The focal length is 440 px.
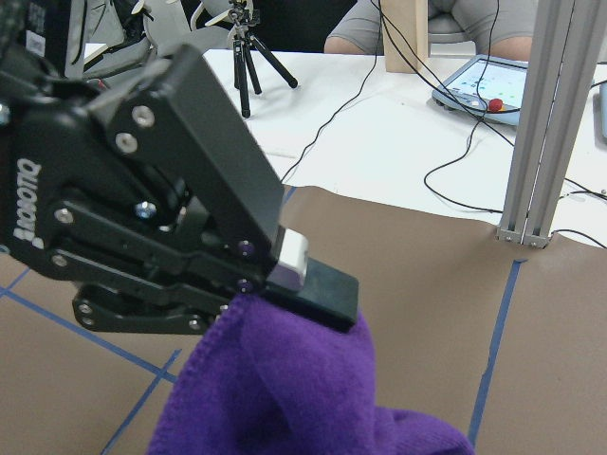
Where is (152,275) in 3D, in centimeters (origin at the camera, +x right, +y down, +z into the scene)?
(-5.4, 1.8, 15.7)

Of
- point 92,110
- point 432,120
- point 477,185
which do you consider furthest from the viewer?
point 432,120

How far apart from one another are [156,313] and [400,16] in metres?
1.146

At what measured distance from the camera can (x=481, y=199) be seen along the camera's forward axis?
854mm

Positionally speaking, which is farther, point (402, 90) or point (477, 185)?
point (402, 90)

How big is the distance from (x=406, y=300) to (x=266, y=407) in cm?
48.7

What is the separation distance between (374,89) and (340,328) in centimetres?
113.3

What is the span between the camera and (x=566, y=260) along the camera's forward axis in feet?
1.986

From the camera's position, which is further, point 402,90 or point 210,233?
point 402,90

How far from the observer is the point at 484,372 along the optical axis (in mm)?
526

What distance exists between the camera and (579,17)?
402mm

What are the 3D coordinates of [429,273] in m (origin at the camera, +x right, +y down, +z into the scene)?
(0.181, 0.069, 0.638)

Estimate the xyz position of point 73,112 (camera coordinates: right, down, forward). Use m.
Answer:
(-0.064, -0.032, 0.122)

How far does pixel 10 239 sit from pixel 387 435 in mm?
148

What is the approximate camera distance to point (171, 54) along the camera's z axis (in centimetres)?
12.3

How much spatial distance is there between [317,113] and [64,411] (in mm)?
884

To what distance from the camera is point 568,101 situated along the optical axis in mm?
461

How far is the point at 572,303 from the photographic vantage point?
56.1 cm

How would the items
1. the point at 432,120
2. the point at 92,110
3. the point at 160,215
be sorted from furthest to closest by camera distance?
the point at 432,120
the point at 160,215
the point at 92,110

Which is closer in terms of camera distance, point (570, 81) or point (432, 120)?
point (570, 81)

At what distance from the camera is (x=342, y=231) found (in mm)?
729

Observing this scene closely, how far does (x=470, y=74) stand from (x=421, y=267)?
0.680m

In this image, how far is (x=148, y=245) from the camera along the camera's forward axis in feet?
0.459
